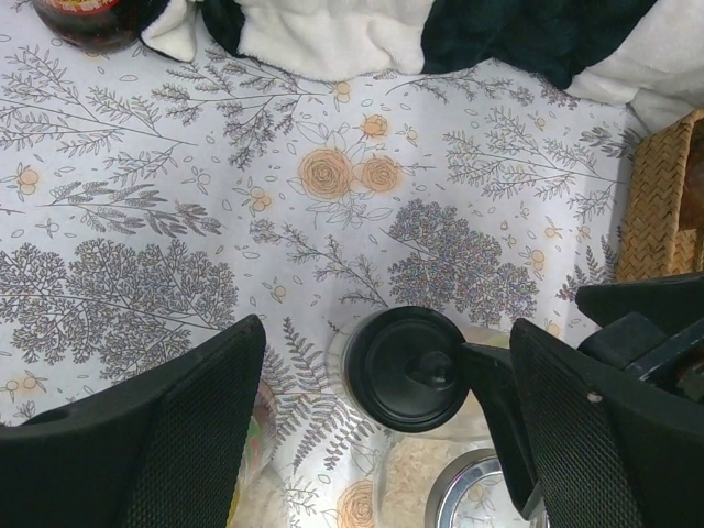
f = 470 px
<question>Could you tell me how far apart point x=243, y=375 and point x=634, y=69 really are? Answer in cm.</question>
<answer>36.6 cm</answer>
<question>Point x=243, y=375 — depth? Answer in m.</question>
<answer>0.129 m</answer>
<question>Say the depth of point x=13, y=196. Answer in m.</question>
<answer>0.319 m</answer>
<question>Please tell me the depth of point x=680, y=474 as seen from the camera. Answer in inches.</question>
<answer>2.3 in</answer>
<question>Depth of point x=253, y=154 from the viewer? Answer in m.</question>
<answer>0.348 m</answer>
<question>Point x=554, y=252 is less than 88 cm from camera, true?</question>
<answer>Yes</answer>
